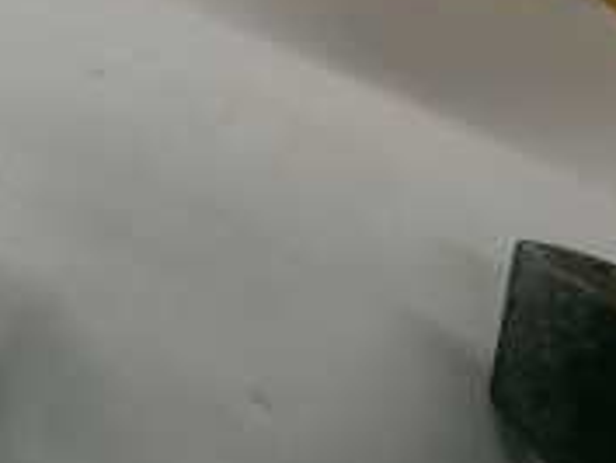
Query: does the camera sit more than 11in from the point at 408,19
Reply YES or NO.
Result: NO
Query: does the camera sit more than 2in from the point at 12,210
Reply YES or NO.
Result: YES
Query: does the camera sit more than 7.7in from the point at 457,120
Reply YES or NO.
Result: NO
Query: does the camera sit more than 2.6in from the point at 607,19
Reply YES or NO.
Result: YES
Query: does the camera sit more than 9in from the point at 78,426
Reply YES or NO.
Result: NO
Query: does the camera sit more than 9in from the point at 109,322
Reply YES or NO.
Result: NO
